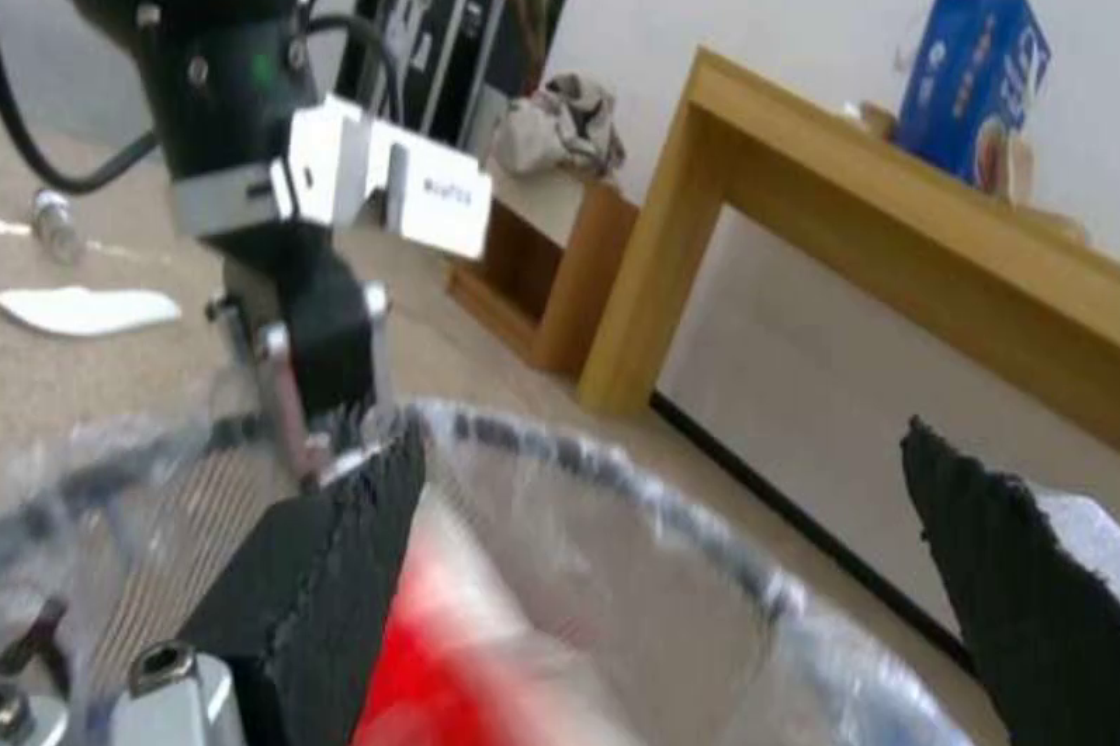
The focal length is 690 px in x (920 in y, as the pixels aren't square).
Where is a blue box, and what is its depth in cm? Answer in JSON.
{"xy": [975, 79], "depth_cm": 117.3}
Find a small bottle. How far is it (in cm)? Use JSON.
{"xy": [52, 219], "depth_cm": 104.1}
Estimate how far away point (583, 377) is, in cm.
189.9
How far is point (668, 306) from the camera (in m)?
1.97
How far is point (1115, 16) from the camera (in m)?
1.29
